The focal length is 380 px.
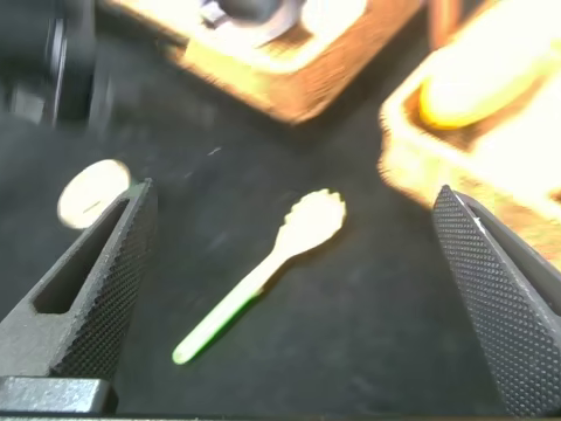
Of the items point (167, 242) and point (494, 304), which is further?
point (167, 242)

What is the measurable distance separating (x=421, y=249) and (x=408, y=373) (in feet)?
0.30

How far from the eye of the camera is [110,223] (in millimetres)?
104

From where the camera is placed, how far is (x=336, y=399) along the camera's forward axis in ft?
0.84

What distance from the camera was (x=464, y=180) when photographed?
0.26 m

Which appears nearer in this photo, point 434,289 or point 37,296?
point 37,296

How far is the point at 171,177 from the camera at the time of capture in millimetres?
380

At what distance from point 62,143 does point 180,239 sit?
8.57 inches

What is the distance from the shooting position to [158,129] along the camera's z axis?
1.365ft

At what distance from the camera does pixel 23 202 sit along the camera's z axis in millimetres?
404

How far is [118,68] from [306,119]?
0.909 feet

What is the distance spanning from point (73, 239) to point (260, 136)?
0.697ft

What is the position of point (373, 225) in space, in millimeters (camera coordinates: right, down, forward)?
(76, 12, 313)

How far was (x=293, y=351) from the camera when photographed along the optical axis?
277 millimetres

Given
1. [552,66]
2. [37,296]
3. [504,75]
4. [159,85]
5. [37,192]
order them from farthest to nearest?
[159,85], [37,192], [552,66], [504,75], [37,296]

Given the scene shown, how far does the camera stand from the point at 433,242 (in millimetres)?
296

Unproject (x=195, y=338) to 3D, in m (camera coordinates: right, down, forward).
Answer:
(-0.066, 0.099, 0.291)

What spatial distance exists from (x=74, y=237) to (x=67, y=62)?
223mm

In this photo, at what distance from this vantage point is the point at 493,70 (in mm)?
257

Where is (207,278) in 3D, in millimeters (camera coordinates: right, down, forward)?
(-62, 58, 318)

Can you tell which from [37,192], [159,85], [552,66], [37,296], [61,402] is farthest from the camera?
[159,85]

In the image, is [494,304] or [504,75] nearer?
[494,304]

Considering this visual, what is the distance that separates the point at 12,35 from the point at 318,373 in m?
0.28
